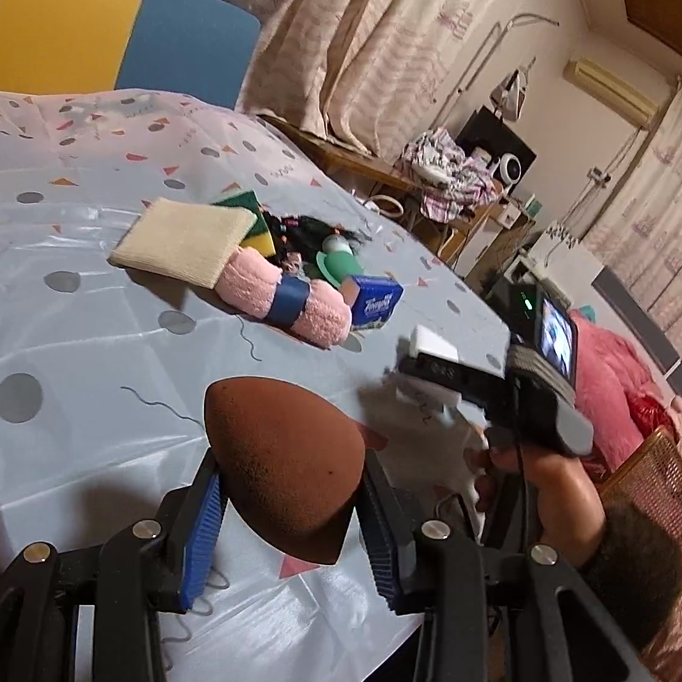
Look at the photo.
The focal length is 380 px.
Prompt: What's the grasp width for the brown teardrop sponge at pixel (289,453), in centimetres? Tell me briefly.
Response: roughly 4.2 cm

